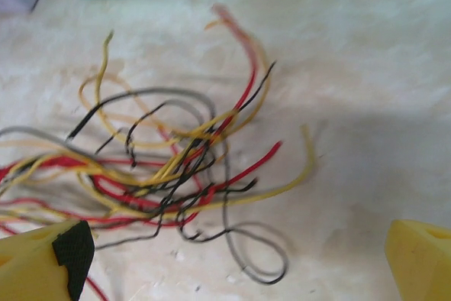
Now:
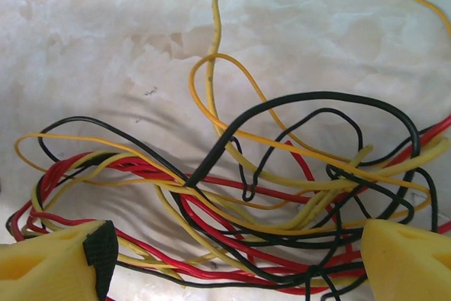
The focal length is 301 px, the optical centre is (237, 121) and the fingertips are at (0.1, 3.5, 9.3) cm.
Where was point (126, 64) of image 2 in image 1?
[56, 92]
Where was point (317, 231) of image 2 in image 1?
[174, 177]
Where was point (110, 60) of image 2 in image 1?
[43, 90]
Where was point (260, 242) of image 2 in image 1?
[143, 194]
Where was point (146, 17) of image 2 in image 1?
[71, 56]
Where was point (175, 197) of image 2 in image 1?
[90, 178]
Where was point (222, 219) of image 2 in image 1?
[121, 185]
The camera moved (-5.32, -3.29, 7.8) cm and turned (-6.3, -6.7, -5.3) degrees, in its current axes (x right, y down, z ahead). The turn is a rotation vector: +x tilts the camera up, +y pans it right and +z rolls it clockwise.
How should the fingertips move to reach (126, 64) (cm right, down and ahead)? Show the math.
Same point in image 1: (56, 92)
Lens distortion: small, but the shift is too small to rely on once the turn is undone
Estimated depth ≈ 22.1 cm
Right of the camera = (x − centre x) × depth / focal length = (126 − 237) × 22.1 / 301 = -8.1 cm
Down from the camera = (y − centre y) × depth / focal length = (64 − 121) × 22.1 / 301 = -4.2 cm
From the fingertips = (right, down, depth) − fingertips = (-8.1, -4.2, 22.1) − (0.1, 3.5, 9.3) = (-8.2, -7.7, 12.8) cm
Would the fingertips close on that exact spot? no
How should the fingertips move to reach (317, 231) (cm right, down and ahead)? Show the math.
Same point in image 1: (174, 177)
Lens distortion: small
Corrected for the turn = (174, 177) rotated by (6.3, 6.7, 5.3) degrees = (207, 138)
Parallax in x = 207 − 317 = -110 px
Pixels from centre = 207 − 237 = -30 px
Depth = (focal length × move right − pixels from centre × move ahead) / parallax = (301 × (-5.32) − (-30) × 7.8) / (-110) = (-1601.32 − (-234)) / (-110) = -1367.32 / (-110) = 12.4 cm
Right of the camera = (x − centre x) × depth / focal length = (317 − 237) × 12.4 / 301 = 3.3 cm
Down from the camera = (y − centre y) × depth / focal length = (231 − 121) × 12.4 / 301 = 4.5 cm
From the fingertips = (right, down, depth) − fingertips = (3.3, 4.5, 12.4) − (0.1, 3.5, 9.3) = (3.2, 1.0, 3.1) cm
Would the fingertips close on that exact spot? no
